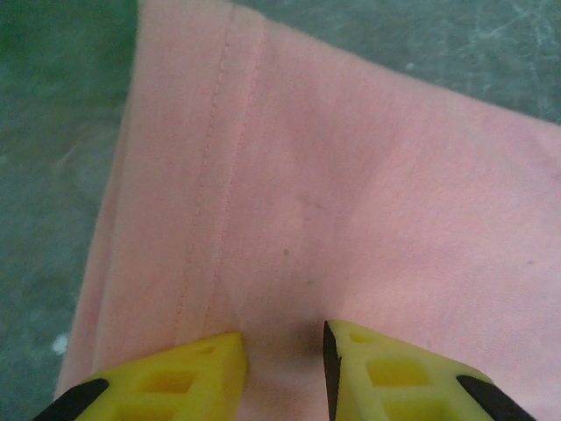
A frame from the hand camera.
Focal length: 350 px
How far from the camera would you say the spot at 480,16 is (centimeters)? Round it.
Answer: Estimated at 9 centimeters.
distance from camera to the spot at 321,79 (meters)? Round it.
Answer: It's roughly 0.09 meters from the lens.
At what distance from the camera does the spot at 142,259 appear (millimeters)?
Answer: I'd say 84 millimeters.
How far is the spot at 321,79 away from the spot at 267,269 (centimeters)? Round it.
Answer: Best guess: 5 centimeters.
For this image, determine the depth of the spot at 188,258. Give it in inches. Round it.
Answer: Somewhere near 3 inches.
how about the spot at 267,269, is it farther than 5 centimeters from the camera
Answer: yes
